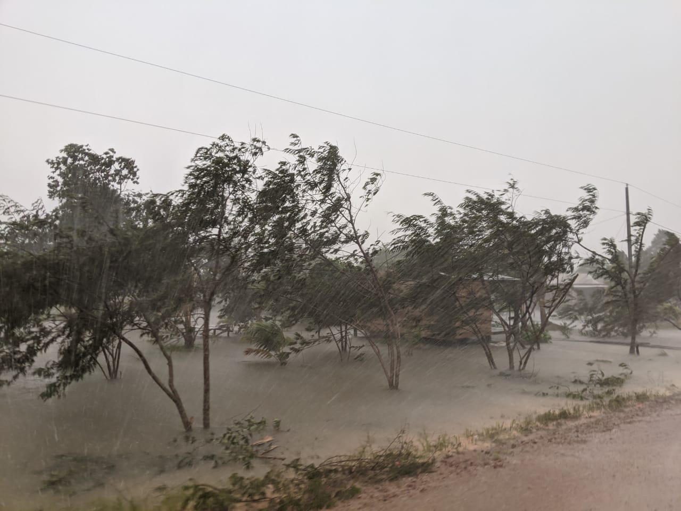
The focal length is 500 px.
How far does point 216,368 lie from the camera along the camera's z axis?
1164 centimetres

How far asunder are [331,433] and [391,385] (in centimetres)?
333

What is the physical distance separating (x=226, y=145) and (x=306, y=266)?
3087 mm

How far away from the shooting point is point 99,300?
700 cm

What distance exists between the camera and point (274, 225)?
27.7ft

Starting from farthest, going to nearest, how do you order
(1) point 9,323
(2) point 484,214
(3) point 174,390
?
(2) point 484,214 → (3) point 174,390 → (1) point 9,323

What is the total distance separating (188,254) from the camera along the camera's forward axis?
7672 mm

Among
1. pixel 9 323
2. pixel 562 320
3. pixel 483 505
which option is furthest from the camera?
pixel 562 320

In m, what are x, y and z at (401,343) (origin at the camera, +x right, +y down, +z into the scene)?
(1.68, 2.39, 13.55)

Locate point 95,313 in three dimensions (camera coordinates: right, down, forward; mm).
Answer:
(-3488, 822, 7059)

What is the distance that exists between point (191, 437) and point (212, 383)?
286 centimetres

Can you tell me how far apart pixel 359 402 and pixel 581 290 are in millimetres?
20939

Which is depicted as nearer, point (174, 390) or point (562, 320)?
point (174, 390)

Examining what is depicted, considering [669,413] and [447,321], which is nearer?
[669,413]

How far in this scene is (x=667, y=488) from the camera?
4.45 m

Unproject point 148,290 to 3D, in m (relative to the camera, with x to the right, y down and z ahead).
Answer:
(-2.80, 0.52, 7.22)

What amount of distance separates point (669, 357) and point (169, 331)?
1554 cm

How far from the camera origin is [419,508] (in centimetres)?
439

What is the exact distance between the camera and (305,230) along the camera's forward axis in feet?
30.4

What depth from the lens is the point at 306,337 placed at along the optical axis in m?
11.5

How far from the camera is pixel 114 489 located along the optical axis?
5.64m

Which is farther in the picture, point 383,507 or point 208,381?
point 208,381

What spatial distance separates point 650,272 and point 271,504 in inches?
648
